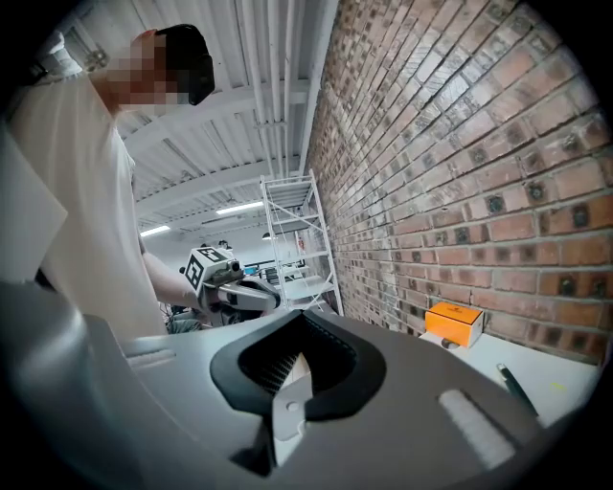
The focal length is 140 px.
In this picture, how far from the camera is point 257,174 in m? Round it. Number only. 1.7
